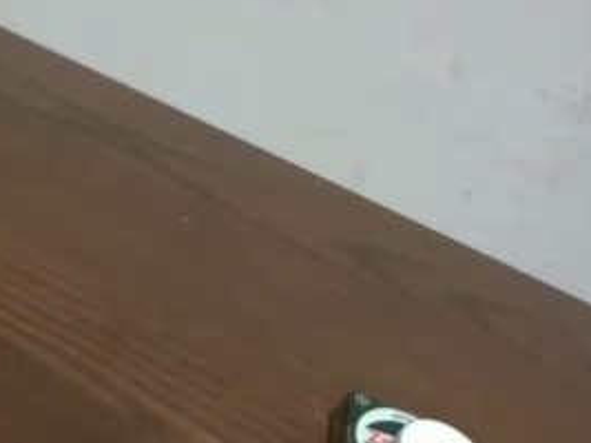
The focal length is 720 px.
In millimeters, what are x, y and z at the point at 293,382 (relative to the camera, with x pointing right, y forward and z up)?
(-2, 389, -87)

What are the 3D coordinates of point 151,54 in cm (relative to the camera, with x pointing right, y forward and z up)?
(-12.7, 62.8, 14.6)

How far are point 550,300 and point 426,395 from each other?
22.2cm

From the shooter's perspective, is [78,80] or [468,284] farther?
[78,80]

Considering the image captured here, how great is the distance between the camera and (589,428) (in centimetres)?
45.6

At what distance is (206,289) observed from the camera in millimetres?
432

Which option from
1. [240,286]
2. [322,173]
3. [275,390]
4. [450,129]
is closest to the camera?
[275,390]

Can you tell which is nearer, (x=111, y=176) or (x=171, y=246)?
(x=171, y=246)

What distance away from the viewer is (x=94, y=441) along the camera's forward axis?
30.5 cm

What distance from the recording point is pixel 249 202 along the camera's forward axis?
0.542 m

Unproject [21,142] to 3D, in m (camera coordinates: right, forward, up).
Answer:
(-0.192, 0.496, 0.055)

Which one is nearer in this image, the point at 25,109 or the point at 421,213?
the point at 25,109

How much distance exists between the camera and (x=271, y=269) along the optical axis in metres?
0.478

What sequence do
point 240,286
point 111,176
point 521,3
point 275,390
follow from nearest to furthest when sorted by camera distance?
point 275,390 < point 240,286 < point 111,176 < point 521,3

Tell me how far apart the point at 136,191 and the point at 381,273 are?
186mm

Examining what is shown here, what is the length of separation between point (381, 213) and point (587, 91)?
18.4cm

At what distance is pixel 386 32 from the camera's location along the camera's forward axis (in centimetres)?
57.1

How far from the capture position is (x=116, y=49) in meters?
0.634

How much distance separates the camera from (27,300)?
0.365 meters

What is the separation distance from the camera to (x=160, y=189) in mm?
513

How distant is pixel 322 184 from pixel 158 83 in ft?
0.563

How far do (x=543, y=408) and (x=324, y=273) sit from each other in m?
0.165

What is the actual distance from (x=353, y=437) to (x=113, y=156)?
11.70 inches
